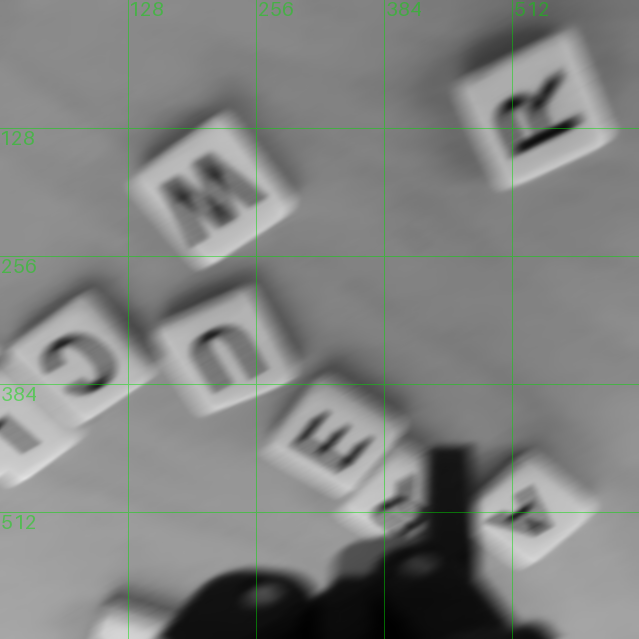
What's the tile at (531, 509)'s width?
0.8 inches.
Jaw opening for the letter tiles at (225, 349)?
0.8 inches.
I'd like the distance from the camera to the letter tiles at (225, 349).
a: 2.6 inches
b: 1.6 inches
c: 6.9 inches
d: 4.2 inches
c
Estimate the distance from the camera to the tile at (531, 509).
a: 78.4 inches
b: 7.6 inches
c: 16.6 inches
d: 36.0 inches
b
